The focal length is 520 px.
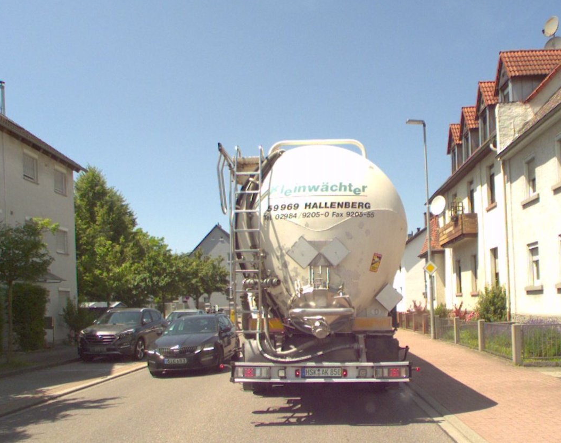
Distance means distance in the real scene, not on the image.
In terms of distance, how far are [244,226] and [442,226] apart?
24779 millimetres

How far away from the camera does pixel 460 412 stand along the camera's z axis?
6.63 m

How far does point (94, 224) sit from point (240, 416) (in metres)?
44.3

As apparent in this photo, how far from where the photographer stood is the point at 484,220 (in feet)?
72.3

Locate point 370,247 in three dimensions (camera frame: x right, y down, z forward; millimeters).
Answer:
(1207, 357, 6806)

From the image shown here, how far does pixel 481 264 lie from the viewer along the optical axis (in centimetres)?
2222

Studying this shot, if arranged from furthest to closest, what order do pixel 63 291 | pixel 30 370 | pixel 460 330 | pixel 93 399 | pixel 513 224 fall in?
pixel 63 291, pixel 513 224, pixel 460 330, pixel 30 370, pixel 93 399

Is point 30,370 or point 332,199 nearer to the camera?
point 332,199

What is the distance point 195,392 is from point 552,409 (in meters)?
6.04

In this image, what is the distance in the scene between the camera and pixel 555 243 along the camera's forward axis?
50.0 feet

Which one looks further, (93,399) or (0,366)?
(0,366)

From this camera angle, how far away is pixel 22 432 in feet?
22.6

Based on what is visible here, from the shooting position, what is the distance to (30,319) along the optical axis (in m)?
18.7

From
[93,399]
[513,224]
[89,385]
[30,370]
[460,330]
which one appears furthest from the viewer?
[513,224]

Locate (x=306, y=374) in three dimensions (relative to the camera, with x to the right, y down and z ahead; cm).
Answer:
(35, 197, 651)

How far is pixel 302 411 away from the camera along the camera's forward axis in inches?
251

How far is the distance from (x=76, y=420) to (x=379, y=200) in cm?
538

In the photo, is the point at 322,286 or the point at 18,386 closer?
the point at 322,286

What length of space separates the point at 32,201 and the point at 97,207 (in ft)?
74.2

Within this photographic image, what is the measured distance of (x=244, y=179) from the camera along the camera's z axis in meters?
7.59

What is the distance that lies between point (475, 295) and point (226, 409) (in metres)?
19.5

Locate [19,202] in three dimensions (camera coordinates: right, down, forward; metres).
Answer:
(-10.21, -0.60, 21.53)

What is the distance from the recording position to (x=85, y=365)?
15.3 m
